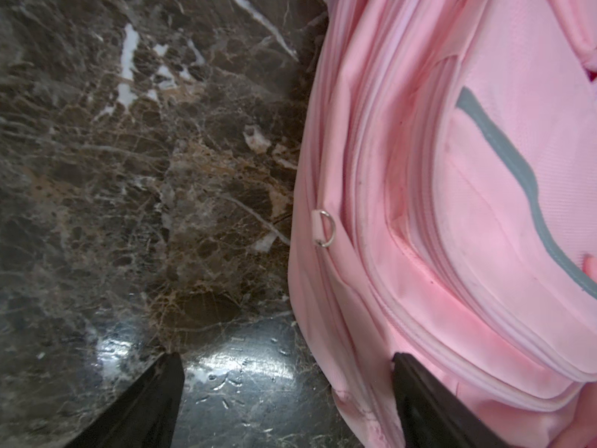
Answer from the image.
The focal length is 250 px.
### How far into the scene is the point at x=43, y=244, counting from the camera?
10.8 cm

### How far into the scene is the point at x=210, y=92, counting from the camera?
13.5 cm

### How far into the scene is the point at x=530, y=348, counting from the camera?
13.7 cm

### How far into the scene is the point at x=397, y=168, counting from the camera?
10.8 cm

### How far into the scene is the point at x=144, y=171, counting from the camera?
12.2 cm

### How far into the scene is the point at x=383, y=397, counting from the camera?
10.0 cm

